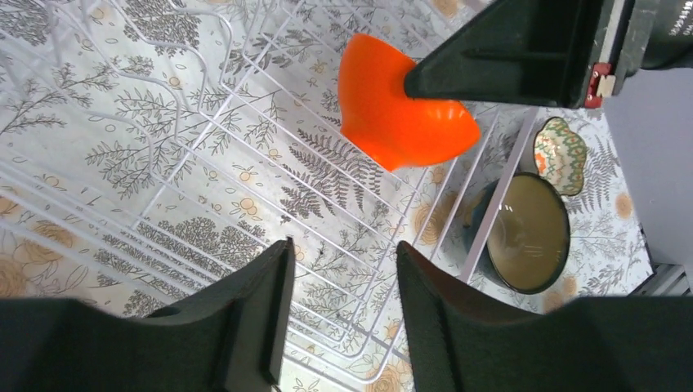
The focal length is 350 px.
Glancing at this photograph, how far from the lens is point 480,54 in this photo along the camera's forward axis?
180 millimetres

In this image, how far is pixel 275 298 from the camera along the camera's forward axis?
113 millimetres

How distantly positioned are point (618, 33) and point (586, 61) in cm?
1.6

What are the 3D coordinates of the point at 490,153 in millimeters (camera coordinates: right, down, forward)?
(175, -56, 430)

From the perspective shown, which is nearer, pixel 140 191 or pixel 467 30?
pixel 467 30

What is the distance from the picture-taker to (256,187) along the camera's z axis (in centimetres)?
31.2

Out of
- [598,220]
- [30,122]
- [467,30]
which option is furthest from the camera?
[598,220]

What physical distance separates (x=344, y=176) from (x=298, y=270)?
100mm

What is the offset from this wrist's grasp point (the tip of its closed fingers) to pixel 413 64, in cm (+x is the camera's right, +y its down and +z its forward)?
(3.9, -9.5, 4.8)

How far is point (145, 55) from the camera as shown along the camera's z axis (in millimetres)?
283

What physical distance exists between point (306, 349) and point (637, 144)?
2.000 ft

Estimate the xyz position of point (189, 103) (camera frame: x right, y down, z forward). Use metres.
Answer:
(-0.134, -0.081, 0.295)

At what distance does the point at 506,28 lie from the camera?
175 millimetres

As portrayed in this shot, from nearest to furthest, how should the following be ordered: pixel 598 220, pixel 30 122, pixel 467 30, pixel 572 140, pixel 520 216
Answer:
pixel 467 30 < pixel 30 122 < pixel 520 216 < pixel 572 140 < pixel 598 220

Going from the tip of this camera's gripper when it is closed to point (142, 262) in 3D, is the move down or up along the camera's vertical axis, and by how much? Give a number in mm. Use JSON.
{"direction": "down", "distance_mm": 30}

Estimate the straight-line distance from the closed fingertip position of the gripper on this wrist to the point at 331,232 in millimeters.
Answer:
190

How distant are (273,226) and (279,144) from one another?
2.95 inches

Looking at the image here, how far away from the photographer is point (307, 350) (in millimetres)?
320

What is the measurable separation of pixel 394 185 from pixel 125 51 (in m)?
0.266

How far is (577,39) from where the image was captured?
0.541ft

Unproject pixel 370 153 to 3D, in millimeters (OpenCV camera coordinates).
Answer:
(15, -31, 234)

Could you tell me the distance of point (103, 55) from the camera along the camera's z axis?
271 millimetres

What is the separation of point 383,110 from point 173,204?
0.189 m

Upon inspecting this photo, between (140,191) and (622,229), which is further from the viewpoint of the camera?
(622,229)

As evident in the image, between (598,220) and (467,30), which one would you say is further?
(598,220)

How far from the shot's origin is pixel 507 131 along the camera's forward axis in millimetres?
445

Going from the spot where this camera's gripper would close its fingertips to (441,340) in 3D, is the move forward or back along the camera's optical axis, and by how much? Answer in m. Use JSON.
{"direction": "back", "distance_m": 0.076}
